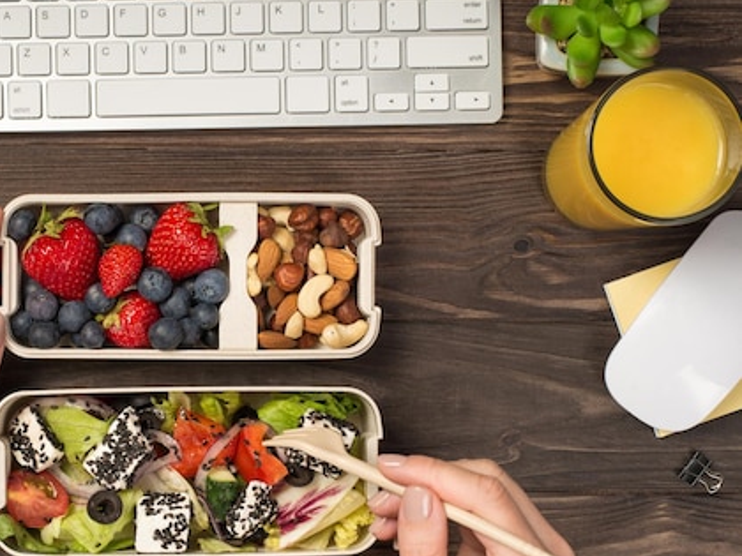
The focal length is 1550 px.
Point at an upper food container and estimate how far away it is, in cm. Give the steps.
Position in the image: (258, 267)
Opposite edges: (4, 285), (371, 274)
Span in the image = √((371 - 4)² + (285 - 274)²) = 367 px
Real span ≈ 17.9 cm
Distance = focal length × real span / span in the image = 1550 × 17.9 / 367 = 75.6 cm
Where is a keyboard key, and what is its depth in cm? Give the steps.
Position in the image: (188, 97)
Opposite edges: (98, 97), (280, 96)
Span in the image = √((280 - 98)² + (97 - 96)²) = 182 px
Real span ≈ 9.1 cm
Distance = focal length × real span / span in the image = 1550 × 9.1 / 182 = 77.5 cm
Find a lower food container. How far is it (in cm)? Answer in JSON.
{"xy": [174, 479], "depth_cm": 76.6}
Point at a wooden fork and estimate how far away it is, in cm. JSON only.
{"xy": [469, 519], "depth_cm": 66.6}
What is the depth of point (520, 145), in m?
0.79
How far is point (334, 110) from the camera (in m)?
0.78
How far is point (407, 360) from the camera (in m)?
0.80
